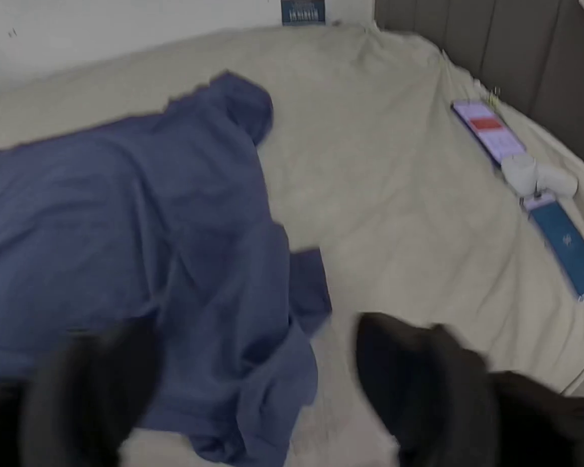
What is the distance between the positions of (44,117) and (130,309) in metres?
0.590

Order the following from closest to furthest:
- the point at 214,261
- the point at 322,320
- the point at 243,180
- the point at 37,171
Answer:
the point at 322,320
the point at 214,261
the point at 243,180
the point at 37,171

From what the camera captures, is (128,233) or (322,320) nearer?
(322,320)

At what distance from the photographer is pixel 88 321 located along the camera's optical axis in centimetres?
21.1

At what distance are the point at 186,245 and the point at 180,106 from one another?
23.6 centimetres

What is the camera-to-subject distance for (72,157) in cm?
35.2

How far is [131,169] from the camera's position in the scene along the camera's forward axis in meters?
0.329

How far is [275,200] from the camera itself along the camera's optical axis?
1.007 feet

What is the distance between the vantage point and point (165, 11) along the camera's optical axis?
780mm

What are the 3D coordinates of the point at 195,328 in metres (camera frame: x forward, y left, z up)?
(0.213, 0.074, -0.077)

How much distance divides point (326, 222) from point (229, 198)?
0.340 ft

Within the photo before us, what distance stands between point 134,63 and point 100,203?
624 millimetres

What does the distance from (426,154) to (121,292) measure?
1.285 feet

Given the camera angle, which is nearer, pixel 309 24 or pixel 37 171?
pixel 37 171

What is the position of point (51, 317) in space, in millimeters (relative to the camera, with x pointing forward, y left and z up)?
(206, 228, -93)

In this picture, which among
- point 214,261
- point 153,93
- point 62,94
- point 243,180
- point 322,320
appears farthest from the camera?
point 62,94

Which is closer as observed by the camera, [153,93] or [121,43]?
[153,93]

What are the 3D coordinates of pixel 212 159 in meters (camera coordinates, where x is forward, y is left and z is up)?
(0.326, 0.096, 0.088)

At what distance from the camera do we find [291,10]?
2.880ft

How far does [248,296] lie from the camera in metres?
0.220

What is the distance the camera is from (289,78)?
499 mm

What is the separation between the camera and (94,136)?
1.251 ft

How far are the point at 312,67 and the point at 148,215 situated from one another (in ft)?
1.497
